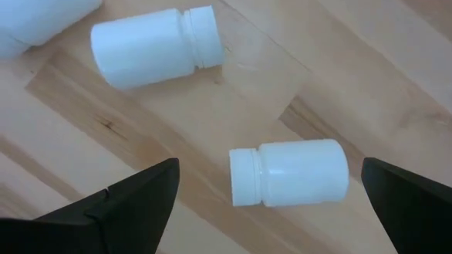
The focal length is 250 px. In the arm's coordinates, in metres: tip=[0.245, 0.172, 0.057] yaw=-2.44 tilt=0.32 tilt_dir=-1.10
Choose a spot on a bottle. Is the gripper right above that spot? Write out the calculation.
Bottle: at (290, 173)
Spot straight below the gripper: (260, 151)
Error right in the picture ≈ 0.017 m
Error up in the picture ≈ -0.011 m
Picture right, in the arm's axes = (cos(yaw), sin(yaw)) = (cos(-2.44), sin(-2.44)) = (-0.764, -0.645)
Picture up, in the arm's axes = (-sin(yaw), cos(yaw)) = (0.645, -0.764)
Move = error right × picture right + error up × picture up = 0.017 × (-0.764, -0.645) + (-0.011) × (0.645, -0.764) = (-0.020, -0.003) m
New position = tip + move = (0.245, 0.172) + (-0.020, -0.003) = (0.225, 0.169) m
Distance to move = √((-0.020)² + (-0.003)²) = 0.02022 m
Lined up (within 0.02 m)? 0.02022 ≥ 0.02, so no
